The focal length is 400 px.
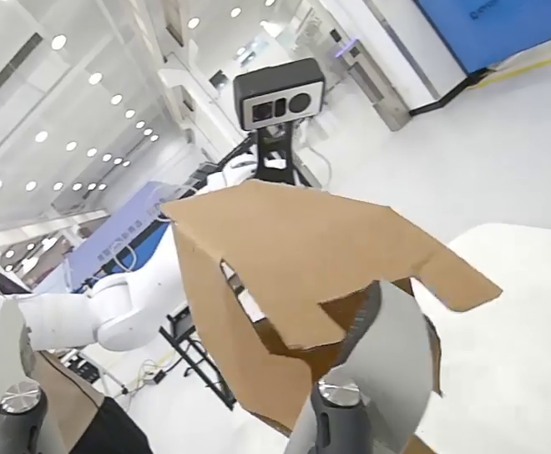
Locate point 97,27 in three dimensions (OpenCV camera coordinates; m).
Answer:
(-2.014, -2.248, 4.577)

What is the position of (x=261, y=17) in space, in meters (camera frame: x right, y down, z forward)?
(-0.221, -2.528, 5.381)

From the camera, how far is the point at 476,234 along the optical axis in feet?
2.698

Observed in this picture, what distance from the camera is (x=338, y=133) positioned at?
15.784ft

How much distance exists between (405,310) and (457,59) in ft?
13.626

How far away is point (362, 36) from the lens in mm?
3676

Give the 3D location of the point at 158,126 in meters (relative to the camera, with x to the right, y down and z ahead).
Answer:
(-1.632, -1.356, 5.568)

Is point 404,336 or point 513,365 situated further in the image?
point 513,365

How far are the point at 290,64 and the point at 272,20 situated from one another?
18.433 feet

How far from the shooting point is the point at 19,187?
196.29 inches

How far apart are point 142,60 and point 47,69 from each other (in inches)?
54.37

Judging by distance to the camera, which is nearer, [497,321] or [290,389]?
[290,389]

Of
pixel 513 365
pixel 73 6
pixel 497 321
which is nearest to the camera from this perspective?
pixel 513 365

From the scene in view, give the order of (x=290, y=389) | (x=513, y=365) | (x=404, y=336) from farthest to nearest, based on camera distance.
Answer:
1. (x=513, y=365)
2. (x=290, y=389)
3. (x=404, y=336)

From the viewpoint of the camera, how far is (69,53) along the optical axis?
14.799 feet

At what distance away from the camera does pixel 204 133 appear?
5.396 meters

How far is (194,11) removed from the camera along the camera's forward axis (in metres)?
5.199

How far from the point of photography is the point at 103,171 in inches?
211.53

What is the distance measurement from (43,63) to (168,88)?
160.0cm

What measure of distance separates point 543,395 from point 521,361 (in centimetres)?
5.9

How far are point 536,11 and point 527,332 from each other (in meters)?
3.232

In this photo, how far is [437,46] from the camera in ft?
12.035

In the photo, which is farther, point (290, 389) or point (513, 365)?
point (513, 365)
